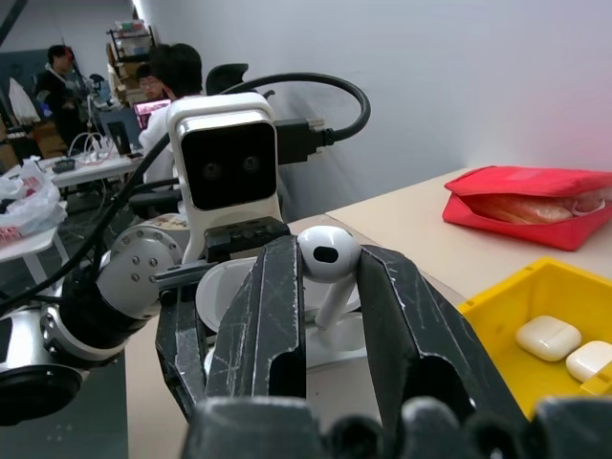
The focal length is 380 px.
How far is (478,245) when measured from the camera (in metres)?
0.550

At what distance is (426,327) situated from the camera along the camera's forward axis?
0.063 metres

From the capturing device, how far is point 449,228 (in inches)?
24.23

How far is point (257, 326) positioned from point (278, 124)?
0.135 m

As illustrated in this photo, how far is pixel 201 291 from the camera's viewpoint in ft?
0.426

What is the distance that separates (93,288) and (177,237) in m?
0.070

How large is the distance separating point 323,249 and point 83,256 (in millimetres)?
206

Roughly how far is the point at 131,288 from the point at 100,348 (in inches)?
2.54

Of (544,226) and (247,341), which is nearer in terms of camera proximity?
(247,341)

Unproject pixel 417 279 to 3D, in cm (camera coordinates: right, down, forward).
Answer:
(2.3, 1.0, 7.4)

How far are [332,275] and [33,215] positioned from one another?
56.62 inches

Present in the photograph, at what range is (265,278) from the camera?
73 mm

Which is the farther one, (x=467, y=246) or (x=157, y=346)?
(x=467, y=246)

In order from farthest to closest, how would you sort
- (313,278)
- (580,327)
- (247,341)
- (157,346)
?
(580,327)
(157,346)
(313,278)
(247,341)

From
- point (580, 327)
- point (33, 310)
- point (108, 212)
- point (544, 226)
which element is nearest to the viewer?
point (108, 212)

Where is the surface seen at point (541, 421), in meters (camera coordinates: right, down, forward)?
(0.030, 0.024, 0.046)

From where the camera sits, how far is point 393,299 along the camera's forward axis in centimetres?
6.9

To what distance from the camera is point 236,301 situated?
0.069 meters

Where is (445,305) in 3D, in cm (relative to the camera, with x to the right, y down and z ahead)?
(2.6, 1.4, 6.9)

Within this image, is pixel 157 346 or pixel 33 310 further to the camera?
pixel 33 310

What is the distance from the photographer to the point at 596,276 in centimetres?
34.1

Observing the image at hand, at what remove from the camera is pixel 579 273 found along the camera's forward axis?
34.7cm

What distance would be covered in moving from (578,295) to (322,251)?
0.364 m
